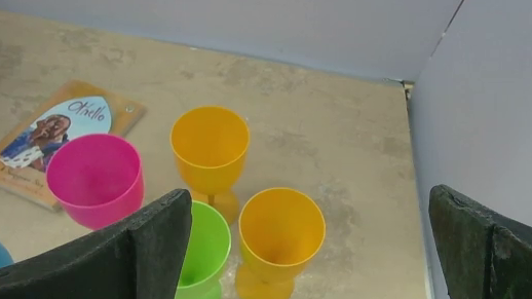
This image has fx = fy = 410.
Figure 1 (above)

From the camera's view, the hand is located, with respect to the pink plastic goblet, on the right.
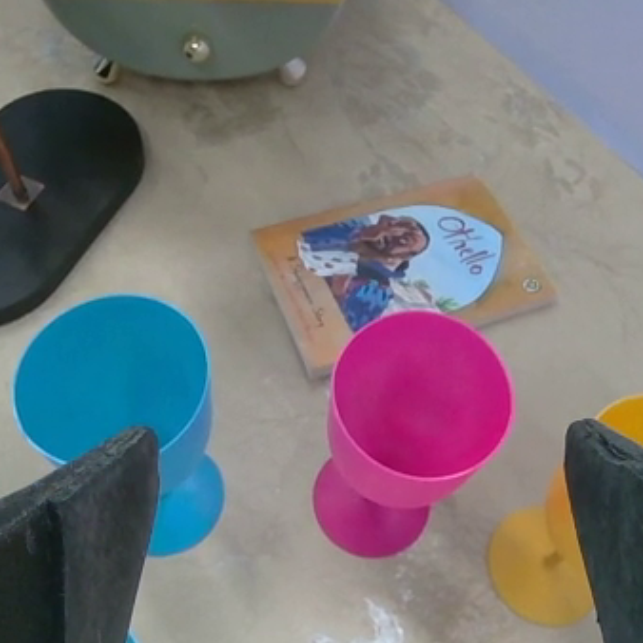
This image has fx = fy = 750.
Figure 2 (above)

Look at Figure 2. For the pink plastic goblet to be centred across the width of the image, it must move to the left.
